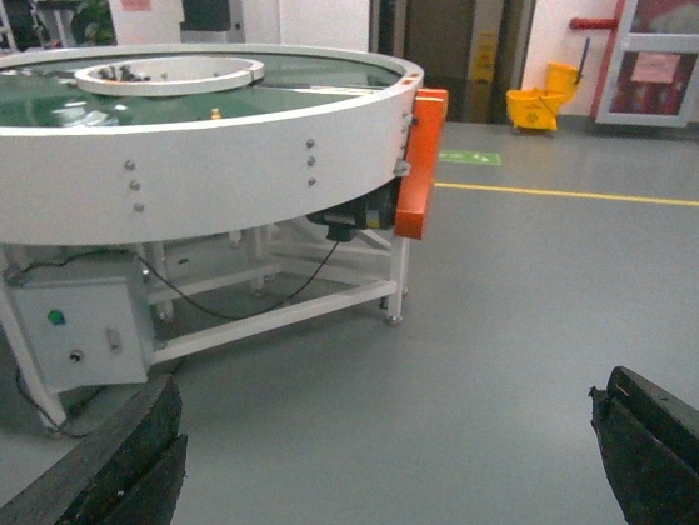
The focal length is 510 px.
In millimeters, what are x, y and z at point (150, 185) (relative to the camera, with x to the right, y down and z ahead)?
(-401, -155, 1024)

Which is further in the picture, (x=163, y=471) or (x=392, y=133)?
(x=392, y=133)

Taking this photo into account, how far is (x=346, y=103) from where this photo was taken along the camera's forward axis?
1212 millimetres

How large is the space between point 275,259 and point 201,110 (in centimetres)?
69.6

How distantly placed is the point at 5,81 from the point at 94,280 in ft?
3.154

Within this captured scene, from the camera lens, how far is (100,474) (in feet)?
0.230

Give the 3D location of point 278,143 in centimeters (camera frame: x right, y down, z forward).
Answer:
(-15.3, -25.6, 109.4)

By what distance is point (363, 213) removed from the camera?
4.926ft

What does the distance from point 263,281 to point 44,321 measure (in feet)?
2.909

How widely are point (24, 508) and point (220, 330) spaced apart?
148.5cm

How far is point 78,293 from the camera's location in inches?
46.61

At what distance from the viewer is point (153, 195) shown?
1.034 metres

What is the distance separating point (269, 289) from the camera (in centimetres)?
200.0

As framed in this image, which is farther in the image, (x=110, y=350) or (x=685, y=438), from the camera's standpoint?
(x=110, y=350)

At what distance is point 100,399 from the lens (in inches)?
58.92

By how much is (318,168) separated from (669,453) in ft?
3.692

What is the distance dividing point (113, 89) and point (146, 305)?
639mm

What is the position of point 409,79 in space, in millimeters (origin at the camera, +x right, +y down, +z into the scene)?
(177, -541, 1510)

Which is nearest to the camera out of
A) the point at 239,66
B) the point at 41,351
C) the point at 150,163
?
the point at 150,163

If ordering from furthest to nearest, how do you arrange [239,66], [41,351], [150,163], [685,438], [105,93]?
[239,66] > [105,93] > [41,351] > [150,163] > [685,438]

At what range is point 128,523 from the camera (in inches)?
2.99

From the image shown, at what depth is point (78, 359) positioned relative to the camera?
1259mm
